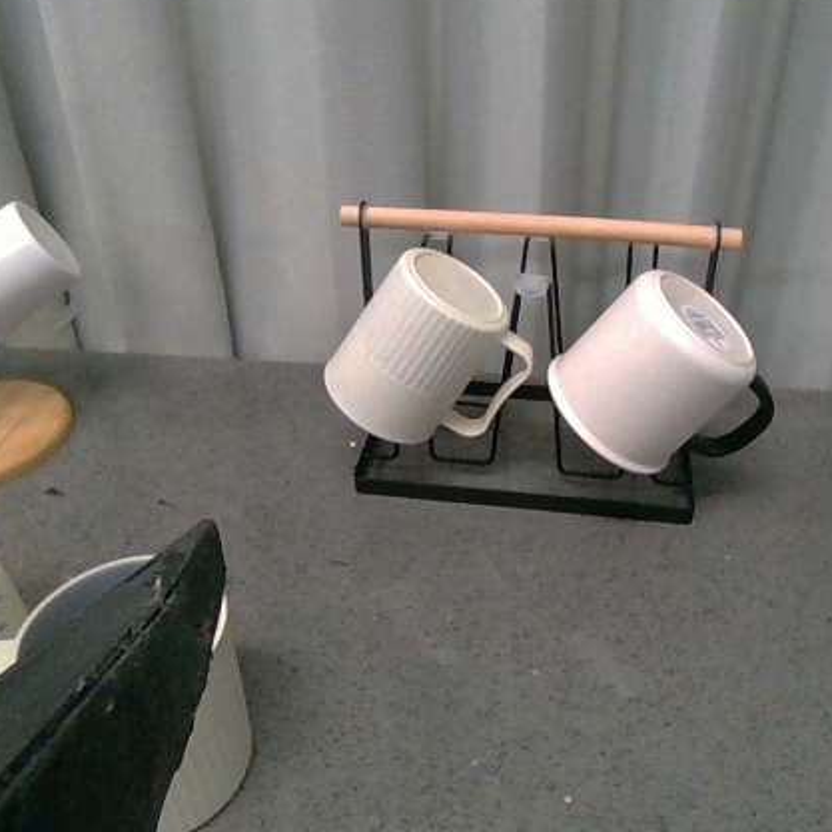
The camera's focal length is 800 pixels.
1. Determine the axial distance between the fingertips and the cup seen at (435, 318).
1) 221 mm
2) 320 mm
2
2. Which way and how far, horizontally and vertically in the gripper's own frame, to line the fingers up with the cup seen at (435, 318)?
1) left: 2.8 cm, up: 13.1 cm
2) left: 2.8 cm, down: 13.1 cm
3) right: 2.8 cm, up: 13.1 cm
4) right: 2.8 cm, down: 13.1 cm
2
